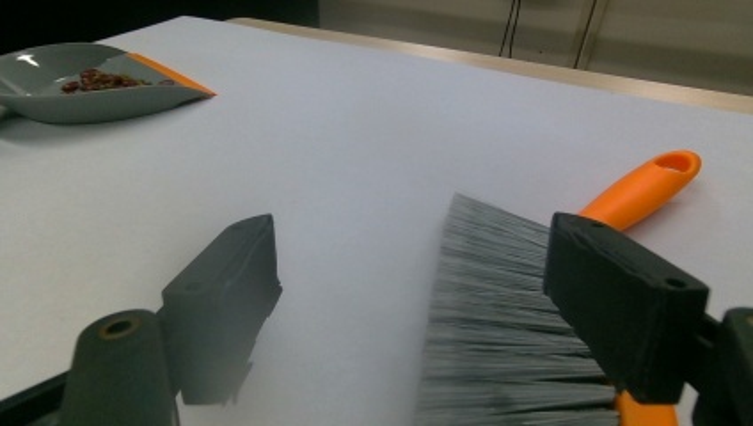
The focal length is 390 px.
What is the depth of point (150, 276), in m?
0.19
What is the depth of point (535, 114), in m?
0.30
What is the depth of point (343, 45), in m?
0.45
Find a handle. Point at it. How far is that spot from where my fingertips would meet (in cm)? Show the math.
Where the fingertips would meet: pixel (406, 234), depth ≈ 11.2 cm
Handle: pixel (649, 185), depth ≈ 20.3 cm
Forward = object depth - fingertip depth = 20.3 - 11.2 = 9.1 cm
Right of the fingertips ≈ 13.6 cm
Down from the fingertips ≈ -2.1 cm
Total distance = √(forward² + right² + down²) = √(9.1² + 13.6² + (-2.1)²) = 16.5 cm
